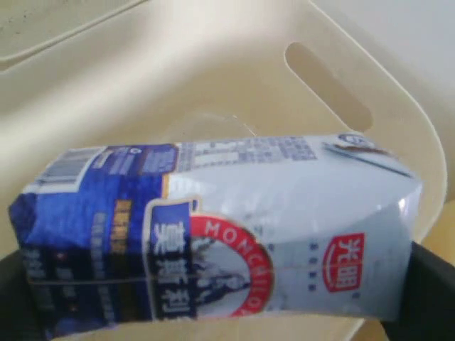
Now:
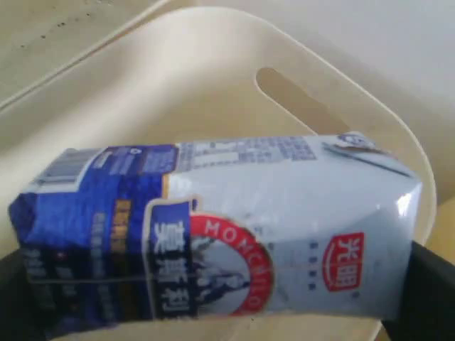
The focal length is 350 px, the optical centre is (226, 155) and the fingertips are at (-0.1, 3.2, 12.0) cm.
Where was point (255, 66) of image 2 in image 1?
[285, 40]
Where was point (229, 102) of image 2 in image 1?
[254, 75]
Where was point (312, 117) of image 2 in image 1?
[335, 98]
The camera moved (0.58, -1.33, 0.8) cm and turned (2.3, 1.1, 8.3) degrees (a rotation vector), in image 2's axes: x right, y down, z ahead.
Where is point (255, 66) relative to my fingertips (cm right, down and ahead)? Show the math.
Same point in image 1: (285, 40)
Lens distortion: small
Without the rotation = (285, 40) rotated by (-2.3, -1.1, -8.3) degrees = (262, 49)
Shift in y = 49 - 66 = -17 px
Pixels from centre = 49 - 155 = -106 px
Depth = (focal length * move down - pixels from centre * move ahead) / shift = (350 * (-1.33) - (-106) * 0.8) / (-17) = (-465.5 - (-84.8)) / (-17) = -380.7 / (-17) = 22.4 cm
Right of the camera = (x - centre x) * depth / focal length = (255 - 226) * 22.4 / 350 = 1.9 cm
Down from the camera = (y - centre y) * depth / focal length = (66 - 155) * 22.4 / 350 = -5.7 cm
From the fingertips = (right, down, depth) - fingertips = (1.9, -5.7, 22.4) - (-0.1, 3.2, 12.0) = (2.0, -8.9, 10.4) cm
Between the fingers? no
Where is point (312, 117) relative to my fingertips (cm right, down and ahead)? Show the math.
Same point in image 1: (335, 98)
Lens distortion: small
Without the rotation = (335, 98) rotated by (-2.3, -1.1, -8.3) degrees = (319, 98)
Shift in y = 98 - 117 = -19 px
Pixels from centre = 98 - 155 = -57 px
Depth = (focal length * move down - pixels from centre * move ahead) / shift = (350 * (-1.33) - (-57) * 0.8) / (-19) = (-465.5 - (-45.6)) / (-19) = -419.9 / (-19) = 22.1 cm
Right of the camera = (x - centre x) * depth / focal length = (312 - 226) * 22.1 / 350 = 5.4 cm
Down from the camera = (y - centre y) * depth / focal length = (117 - 155) * 22.1 / 350 = -2.4 cm
From the fingertips = (right, down, depth) - fingertips = (5.4, -2.4, 22.1) - (-0.1, 3.2, 12.0) = (5.5, -5.6, 10.1) cm
Between the fingers? no
